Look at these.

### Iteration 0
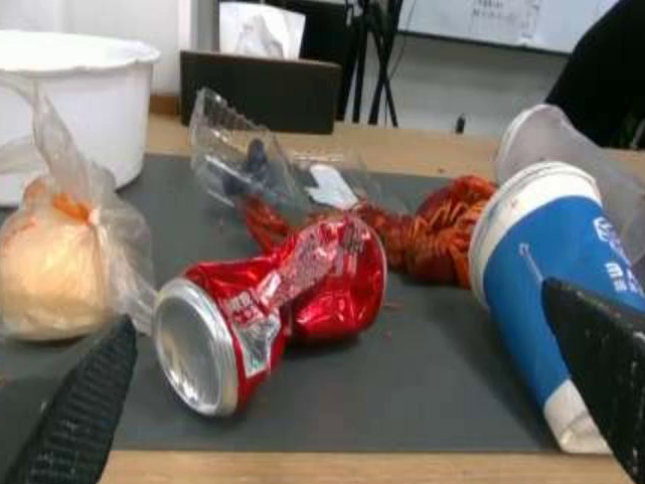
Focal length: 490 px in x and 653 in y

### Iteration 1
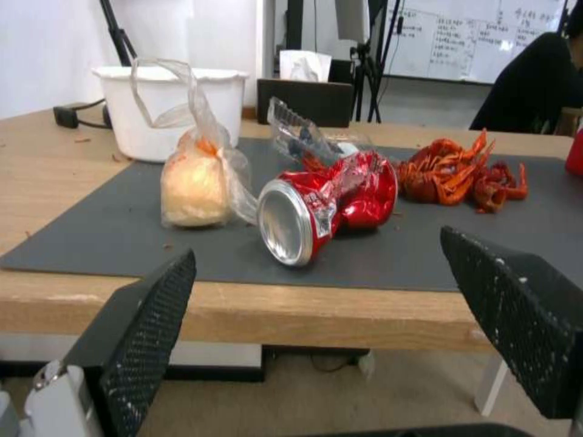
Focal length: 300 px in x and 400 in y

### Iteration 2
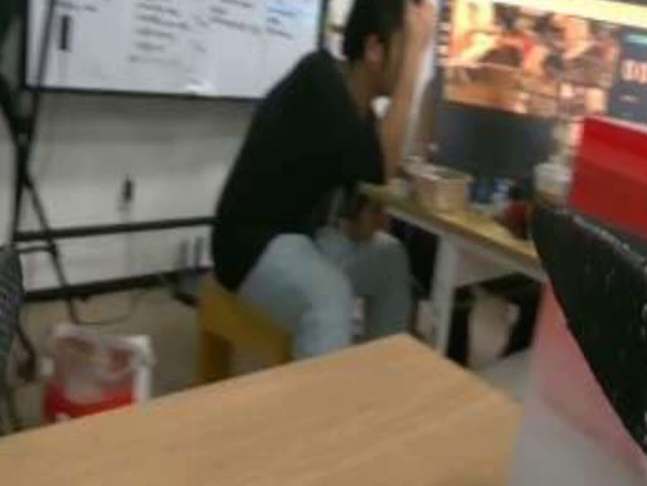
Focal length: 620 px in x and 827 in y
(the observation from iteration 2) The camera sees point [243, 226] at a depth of 72.6 inches.
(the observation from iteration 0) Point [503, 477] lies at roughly 9.3 inches from the camera.
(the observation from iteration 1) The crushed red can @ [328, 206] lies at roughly 8.9 inches from the camera.
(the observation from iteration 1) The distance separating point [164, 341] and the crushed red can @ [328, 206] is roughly 6.1 inches.
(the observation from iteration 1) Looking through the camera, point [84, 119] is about 24.0 inches away.
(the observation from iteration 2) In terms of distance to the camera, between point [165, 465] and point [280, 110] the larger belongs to point [280, 110].
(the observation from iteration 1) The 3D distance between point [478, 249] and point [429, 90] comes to 117.0 inches.
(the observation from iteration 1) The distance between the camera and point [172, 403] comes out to 42.6 inches.
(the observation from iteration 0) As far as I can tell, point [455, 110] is 115.6 inches from the camera.
